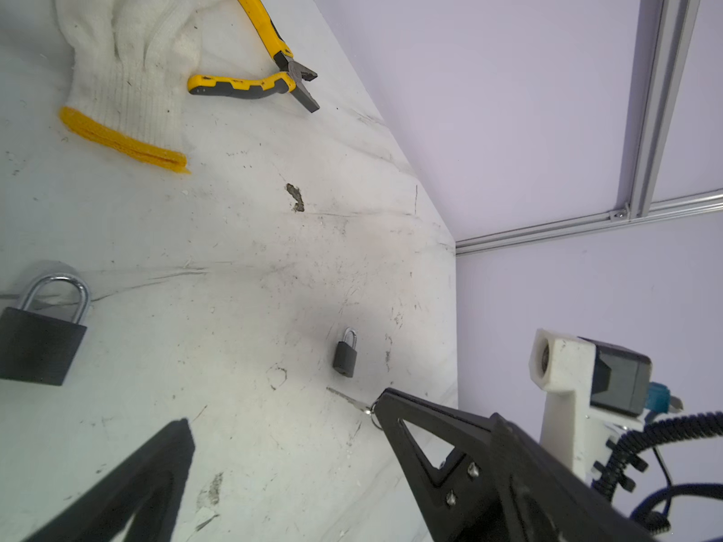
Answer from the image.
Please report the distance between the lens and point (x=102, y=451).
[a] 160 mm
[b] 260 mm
[a] 160 mm

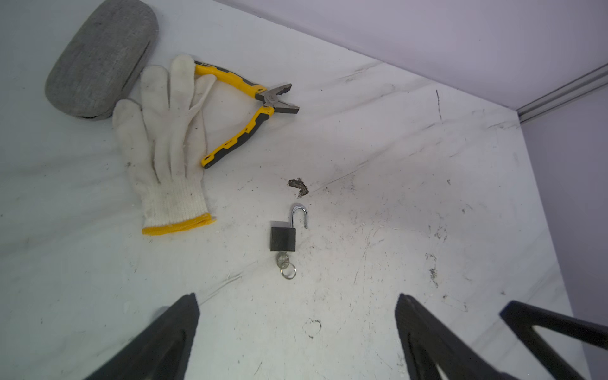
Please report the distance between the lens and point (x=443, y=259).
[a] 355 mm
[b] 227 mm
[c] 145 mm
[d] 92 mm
[a] 355 mm

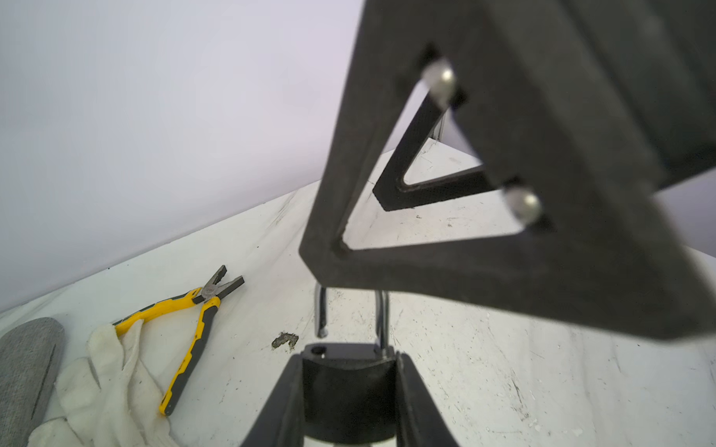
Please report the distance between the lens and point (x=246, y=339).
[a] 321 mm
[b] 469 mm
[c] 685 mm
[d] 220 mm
[a] 321 mm

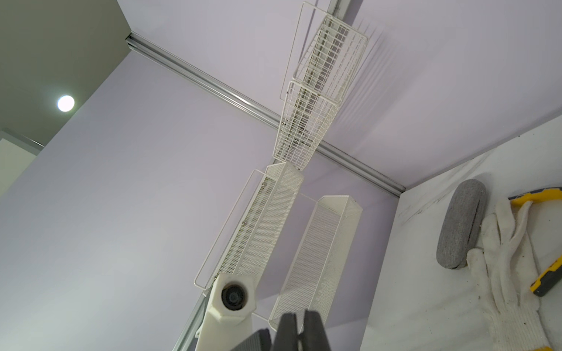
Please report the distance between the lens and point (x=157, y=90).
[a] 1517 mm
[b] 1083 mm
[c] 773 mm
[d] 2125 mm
[c] 773 mm

